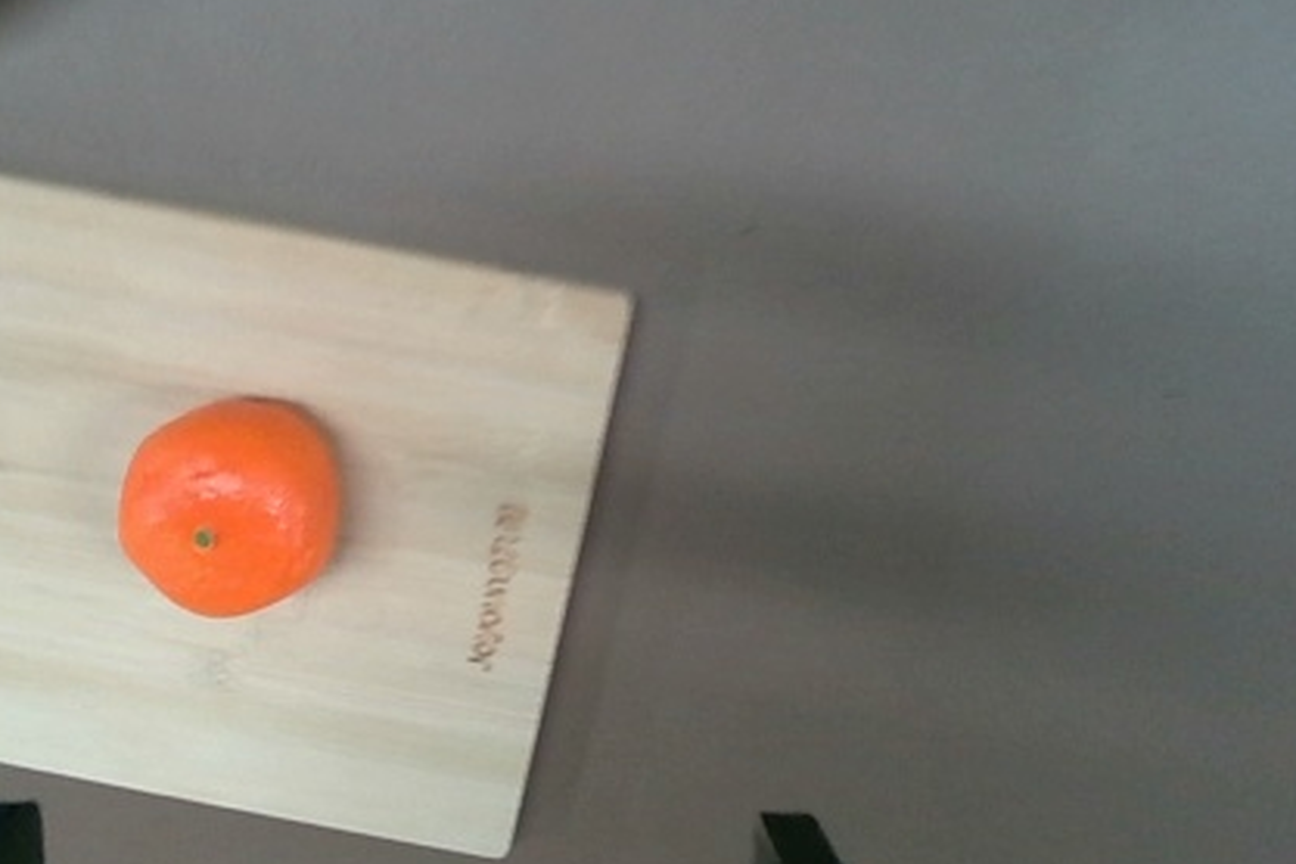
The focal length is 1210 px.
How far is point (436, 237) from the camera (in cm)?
43.1
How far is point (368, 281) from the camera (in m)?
0.425
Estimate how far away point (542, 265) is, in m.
0.432
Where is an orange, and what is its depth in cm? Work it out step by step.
Pixel: (234, 486)
Edges: (119, 508), (340, 508)
Apparent span = 340 − 119 = 221 px
Actual span ≈ 7.4 cm
Depth = focal length × actual span / apparent span = 1210 × 7.4 / 221 = 40.5 cm
